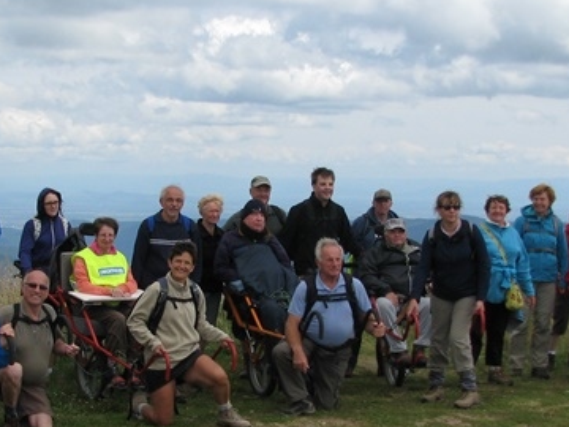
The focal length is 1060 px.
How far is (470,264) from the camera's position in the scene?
9.68m

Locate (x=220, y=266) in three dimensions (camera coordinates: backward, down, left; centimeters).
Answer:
(-985, 49, 60)

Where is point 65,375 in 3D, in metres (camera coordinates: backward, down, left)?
(-10.31, 1.60, 2.16)

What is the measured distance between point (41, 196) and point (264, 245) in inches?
87.3

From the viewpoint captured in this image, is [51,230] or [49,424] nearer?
[49,424]

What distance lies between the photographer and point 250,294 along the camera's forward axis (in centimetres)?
983

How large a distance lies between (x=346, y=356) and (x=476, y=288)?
1.35m

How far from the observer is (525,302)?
1058 cm

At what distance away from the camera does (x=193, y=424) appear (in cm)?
857

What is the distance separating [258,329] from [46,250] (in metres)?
2.22

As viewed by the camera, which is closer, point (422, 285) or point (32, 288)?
point (32, 288)

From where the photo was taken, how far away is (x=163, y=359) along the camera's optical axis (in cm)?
843

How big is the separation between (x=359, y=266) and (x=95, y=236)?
2671 mm

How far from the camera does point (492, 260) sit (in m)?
10.5

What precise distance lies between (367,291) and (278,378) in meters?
1.49

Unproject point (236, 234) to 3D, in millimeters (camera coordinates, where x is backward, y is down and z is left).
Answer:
(-9905, 200, 452)

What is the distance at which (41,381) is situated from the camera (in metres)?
8.29

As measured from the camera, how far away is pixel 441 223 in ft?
31.9

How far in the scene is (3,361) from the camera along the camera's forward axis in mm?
7054

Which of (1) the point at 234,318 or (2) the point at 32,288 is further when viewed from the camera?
(1) the point at 234,318

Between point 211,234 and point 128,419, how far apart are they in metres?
2.30
